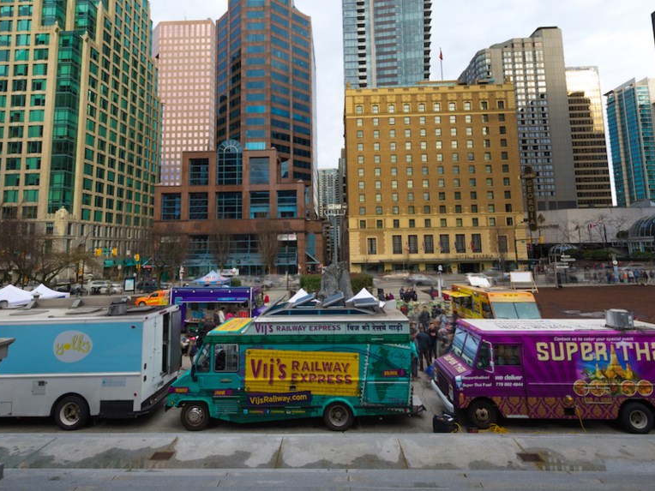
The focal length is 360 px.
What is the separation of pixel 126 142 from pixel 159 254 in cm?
3701

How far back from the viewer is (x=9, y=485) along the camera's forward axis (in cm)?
329

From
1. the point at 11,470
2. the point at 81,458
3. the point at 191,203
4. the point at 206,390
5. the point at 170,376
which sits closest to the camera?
the point at 11,470

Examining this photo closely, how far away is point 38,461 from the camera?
17.3 feet

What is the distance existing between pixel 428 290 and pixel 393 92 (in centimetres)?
4696

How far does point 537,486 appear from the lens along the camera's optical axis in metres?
4.02

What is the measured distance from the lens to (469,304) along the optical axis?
18.1m

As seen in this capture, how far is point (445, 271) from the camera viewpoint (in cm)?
6516

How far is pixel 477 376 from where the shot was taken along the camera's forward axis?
817 centimetres

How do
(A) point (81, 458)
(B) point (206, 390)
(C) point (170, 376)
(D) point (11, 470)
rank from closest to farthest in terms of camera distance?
1. (D) point (11, 470)
2. (A) point (81, 458)
3. (B) point (206, 390)
4. (C) point (170, 376)

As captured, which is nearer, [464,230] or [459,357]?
[459,357]

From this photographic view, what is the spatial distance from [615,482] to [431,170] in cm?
6822

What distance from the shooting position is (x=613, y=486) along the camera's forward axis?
154 inches

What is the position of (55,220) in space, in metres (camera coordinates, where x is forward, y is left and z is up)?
(56.23, 43.71, 3.99)

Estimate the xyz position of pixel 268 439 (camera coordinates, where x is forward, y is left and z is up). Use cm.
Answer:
(630, 104, -343)

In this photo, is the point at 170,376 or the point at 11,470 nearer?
the point at 11,470

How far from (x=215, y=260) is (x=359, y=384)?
57.9m

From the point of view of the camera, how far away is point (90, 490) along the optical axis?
3623 millimetres

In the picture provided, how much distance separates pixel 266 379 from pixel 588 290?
36936mm

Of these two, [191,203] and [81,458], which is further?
[191,203]

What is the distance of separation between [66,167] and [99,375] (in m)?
65.2

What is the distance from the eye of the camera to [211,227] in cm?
6376

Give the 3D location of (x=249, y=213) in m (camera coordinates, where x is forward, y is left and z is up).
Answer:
(65.54, 14.50, 5.86)
